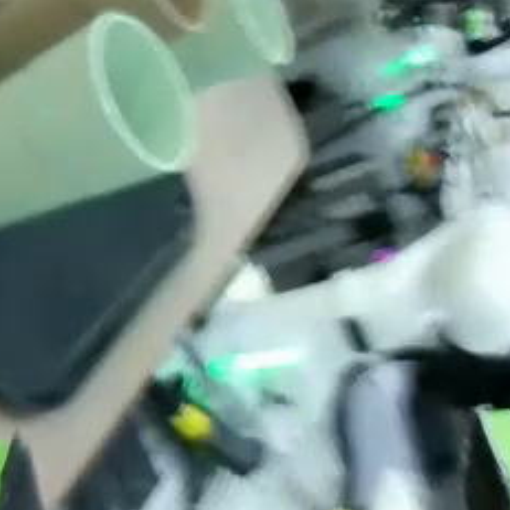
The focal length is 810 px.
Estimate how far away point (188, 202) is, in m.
0.738
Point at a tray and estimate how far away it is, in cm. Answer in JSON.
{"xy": [36, 299], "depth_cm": 52.6}
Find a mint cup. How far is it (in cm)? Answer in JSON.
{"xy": [93, 118], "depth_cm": 37.6}
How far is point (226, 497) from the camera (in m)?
0.908
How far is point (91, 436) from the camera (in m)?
0.524
